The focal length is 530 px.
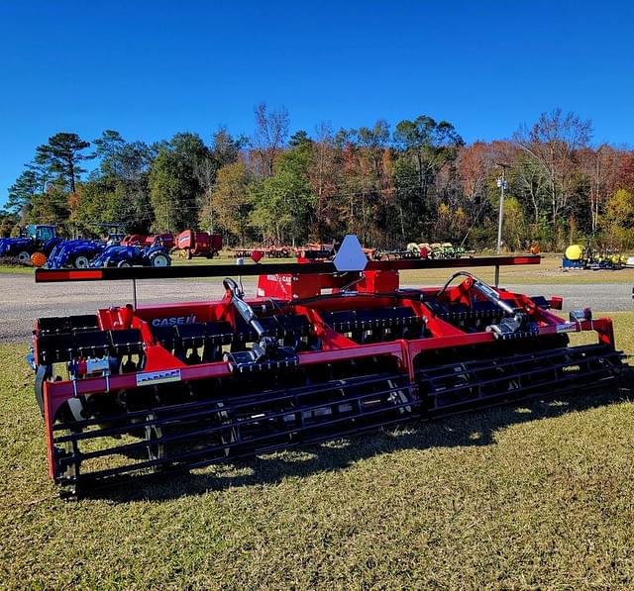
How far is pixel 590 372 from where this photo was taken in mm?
4965

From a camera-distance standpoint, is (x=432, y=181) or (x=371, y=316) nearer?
(x=371, y=316)

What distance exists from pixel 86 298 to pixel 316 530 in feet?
44.9

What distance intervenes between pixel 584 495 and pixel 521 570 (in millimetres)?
910

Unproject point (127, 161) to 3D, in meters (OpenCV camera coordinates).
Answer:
(-27.23, -19.20, 76.69)

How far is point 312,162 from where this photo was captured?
58.0 m

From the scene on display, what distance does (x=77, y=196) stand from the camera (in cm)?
7600

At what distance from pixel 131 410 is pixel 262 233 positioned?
5545 centimetres

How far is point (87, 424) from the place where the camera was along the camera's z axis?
10.1 ft

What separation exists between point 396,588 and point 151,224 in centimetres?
7182

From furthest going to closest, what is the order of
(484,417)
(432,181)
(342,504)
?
(432,181), (484,417), (342,504)

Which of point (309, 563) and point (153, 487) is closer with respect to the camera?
point (309, 563)

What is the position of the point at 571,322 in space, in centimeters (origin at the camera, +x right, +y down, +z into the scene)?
(237, 25, 499)

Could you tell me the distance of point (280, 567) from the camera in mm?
2416

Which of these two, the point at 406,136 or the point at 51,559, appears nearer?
the point at 51,559

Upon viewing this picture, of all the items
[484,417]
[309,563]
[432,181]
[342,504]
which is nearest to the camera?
[309,563]

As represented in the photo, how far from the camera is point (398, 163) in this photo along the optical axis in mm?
59219

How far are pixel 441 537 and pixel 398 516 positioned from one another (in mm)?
272

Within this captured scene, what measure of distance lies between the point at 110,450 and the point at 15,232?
50959 millimetres

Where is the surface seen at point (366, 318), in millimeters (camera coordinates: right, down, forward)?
(442, 205, 4816)

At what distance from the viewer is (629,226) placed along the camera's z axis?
48.8 metres

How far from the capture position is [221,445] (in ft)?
11.2

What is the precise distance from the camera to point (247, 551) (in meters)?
2.54
